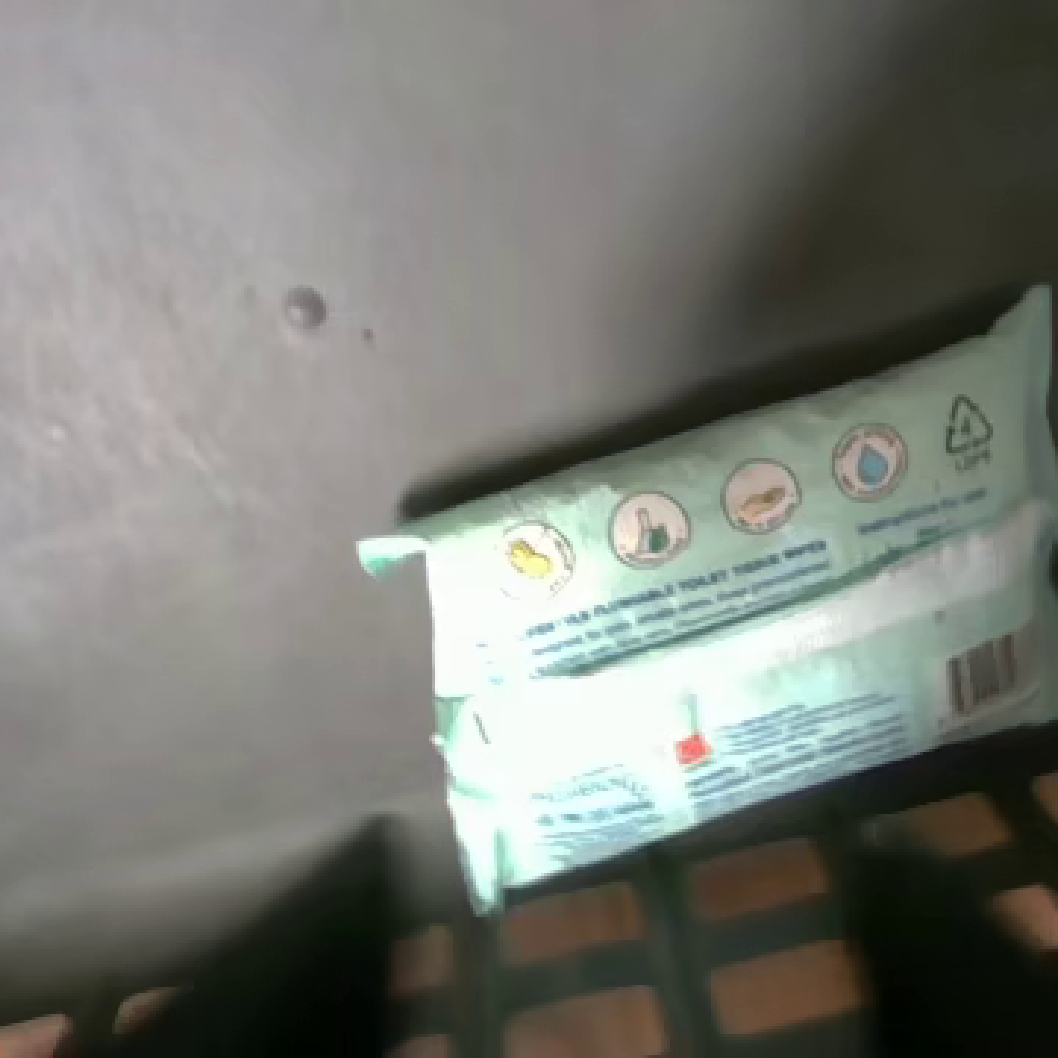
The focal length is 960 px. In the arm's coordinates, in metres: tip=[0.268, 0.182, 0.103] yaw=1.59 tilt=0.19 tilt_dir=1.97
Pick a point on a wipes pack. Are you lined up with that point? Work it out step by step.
Wipes pack: at (750, 636)
Spot straight below the gripper: (548, 591)
Error right in the picture: about 0.033 m
Error up in the picture: about -0.008 m
Picture right, in the arm's axes = (cos(yaw), sin(yaw)) = (cos(1.59), sin(1.59)) = (-0.019, 1.000)
Picture up, in the arm's axes = (-sin(yaw), cos(yaw)) = (-1.000, -0.019)
Move = error right * picture right + error up * picture up = 0.033 * (-0.019, 1.000) + (-0.008) * (-1.000, -0.019) = (0.007, 0.033) m
Goal = tip + move = (0.268, 0.182) + (0.007, 0.033) = (0.275, 0.215) m
Distance to move = sqrt(0.007^2 + 0.033^2) = 0.034 m
Lined up (within 0.02 m)? 0.034 >= 0.02, so no
